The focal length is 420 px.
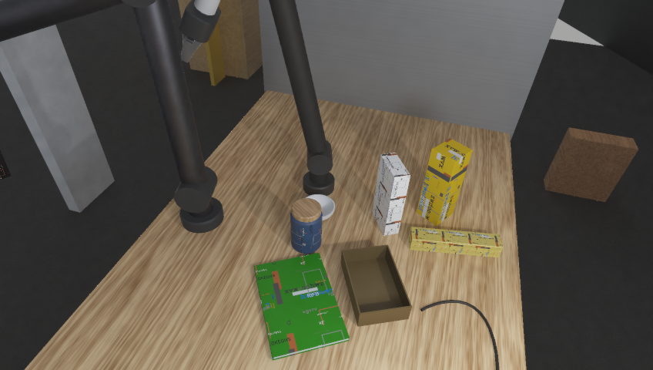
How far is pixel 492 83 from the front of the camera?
4.307 ft

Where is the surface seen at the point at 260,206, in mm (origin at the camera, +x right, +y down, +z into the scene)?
(-171, 55, 1090)

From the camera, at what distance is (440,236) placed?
0.980 m

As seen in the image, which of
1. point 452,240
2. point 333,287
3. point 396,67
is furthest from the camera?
point 396,67

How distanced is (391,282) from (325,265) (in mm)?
151

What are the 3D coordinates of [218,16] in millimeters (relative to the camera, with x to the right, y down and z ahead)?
(-216, -336, 840)

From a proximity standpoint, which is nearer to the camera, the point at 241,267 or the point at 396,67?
the point at 241,267

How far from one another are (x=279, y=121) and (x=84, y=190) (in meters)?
1.534

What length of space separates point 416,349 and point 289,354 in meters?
0.243

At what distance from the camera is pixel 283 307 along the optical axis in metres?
0.851

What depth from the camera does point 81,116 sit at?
2.210 m

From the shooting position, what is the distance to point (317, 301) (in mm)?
865

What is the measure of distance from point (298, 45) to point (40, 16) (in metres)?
0.453

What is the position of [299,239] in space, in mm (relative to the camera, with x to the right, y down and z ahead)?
(-59, 121, 939)

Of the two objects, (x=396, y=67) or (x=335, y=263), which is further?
(x=396, y=67)

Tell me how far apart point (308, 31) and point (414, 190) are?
0.640 meters

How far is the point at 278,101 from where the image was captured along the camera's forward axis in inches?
59.34

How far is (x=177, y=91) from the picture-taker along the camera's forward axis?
79.5cm

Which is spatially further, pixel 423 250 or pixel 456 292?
pixel 423 250

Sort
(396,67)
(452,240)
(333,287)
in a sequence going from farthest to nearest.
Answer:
(396,67) → (452,240) → (333,287)

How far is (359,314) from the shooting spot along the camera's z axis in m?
0.809

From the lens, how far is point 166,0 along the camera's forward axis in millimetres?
709

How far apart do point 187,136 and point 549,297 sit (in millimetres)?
1906
